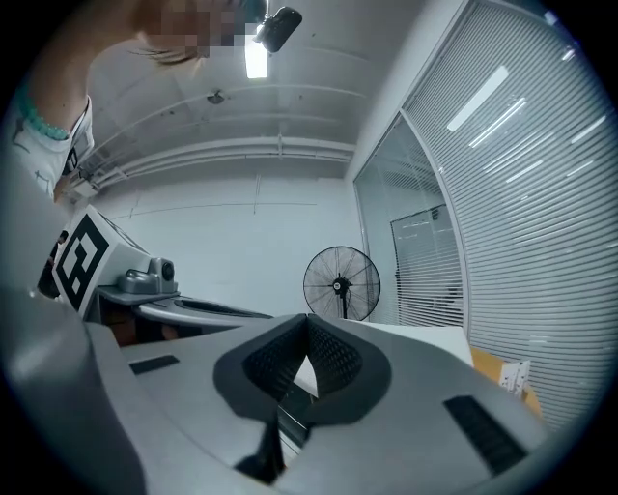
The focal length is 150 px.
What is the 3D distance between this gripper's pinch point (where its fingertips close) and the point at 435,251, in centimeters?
98.5

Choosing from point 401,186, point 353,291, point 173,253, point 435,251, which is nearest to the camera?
point 435,251

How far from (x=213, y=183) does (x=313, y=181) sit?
1.45 m

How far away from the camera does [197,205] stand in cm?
171.8

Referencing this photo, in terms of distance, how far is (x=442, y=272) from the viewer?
0.67m

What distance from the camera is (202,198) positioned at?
1743 millimetres

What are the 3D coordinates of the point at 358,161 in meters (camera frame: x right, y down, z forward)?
(0.581, -0.982, 1.532)

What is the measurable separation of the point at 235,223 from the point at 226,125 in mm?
1645

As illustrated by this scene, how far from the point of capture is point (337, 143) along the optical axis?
1.52 metres

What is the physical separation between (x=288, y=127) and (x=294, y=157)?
67.6cm

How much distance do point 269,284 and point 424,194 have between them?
166.8 centimetres

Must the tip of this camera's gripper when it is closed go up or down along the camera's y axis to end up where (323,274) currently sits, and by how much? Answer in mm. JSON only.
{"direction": "down", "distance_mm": 224}

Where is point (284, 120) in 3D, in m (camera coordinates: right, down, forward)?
(-0.362, -1.814, 1.719)

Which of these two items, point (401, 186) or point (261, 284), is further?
point (261, 284)

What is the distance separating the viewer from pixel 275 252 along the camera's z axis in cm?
170.4

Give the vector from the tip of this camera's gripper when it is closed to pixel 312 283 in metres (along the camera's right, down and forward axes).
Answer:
(0.036, 0.310, 1.247)

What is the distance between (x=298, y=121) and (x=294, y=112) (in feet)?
0.53

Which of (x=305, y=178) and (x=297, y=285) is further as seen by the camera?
(x=305, y=178)

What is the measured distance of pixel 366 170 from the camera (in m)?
1.44

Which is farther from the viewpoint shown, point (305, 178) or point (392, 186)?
point (305, 178)

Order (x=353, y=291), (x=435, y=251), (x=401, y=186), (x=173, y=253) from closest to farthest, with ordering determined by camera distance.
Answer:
1. (x=435, y=251)
2. (x=401, y=186)
3. (x=353, y=291)
4. (x=173, y=253)

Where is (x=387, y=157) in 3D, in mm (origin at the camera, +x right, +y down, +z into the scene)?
(683, -770, 1068)

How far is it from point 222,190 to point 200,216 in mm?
462

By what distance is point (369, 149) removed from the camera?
4.218ft

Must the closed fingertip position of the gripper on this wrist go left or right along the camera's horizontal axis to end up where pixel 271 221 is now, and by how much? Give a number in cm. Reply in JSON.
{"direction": "left", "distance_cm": 46.2}

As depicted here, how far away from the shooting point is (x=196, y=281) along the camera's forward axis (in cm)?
153.4

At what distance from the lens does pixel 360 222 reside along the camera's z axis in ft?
5.33
